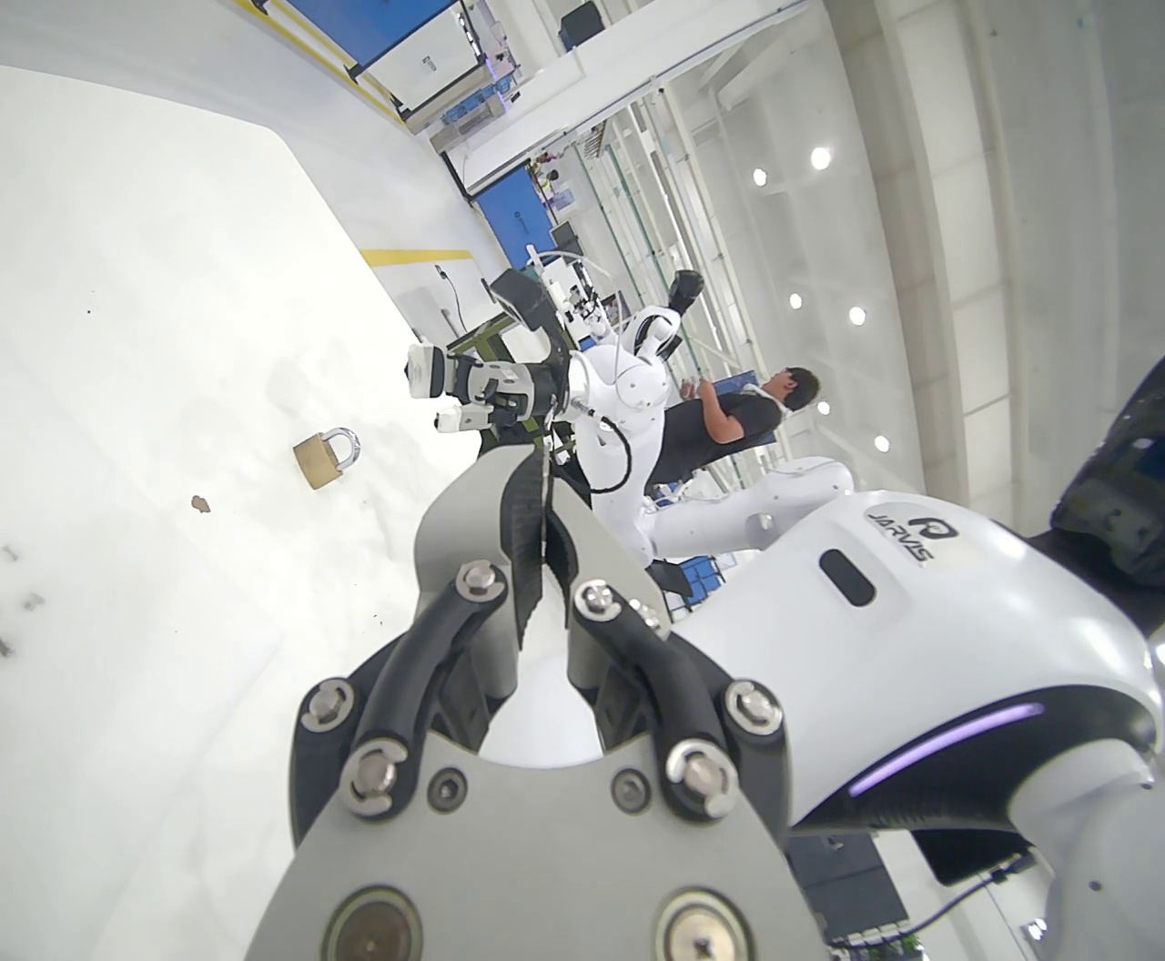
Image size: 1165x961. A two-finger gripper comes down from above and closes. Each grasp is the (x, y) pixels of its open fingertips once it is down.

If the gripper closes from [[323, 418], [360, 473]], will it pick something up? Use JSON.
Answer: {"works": true}

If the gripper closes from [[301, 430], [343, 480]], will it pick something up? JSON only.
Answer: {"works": true}

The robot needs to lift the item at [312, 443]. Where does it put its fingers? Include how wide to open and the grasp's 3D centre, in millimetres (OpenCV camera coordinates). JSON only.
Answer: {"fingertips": [[310, 429], [347, 477]], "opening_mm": 59, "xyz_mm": [-225, -32, 436]}

